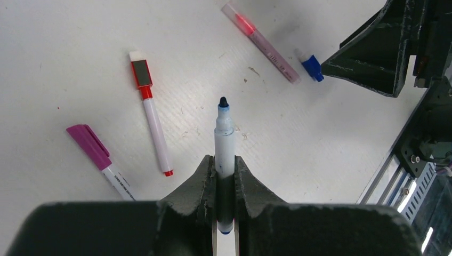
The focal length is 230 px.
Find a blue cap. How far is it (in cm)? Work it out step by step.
Position in the image: (311, 65)
Edges: (307, 59), (322, 80)
Span in the image = √((322 − 307)² + (80 − 59)²) = 26 px
True span ≈ 3.3 cm
Distance from the camera = focal length × true span / span in the image = 230 × 3.3 / 26 = 29.2 cm
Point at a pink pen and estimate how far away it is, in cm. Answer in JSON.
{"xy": [248, 29], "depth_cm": 25.1}
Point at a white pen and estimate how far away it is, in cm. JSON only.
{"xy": [225, 143], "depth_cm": 10.2}
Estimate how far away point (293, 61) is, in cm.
28.3
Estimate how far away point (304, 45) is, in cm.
29.1
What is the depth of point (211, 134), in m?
0.24
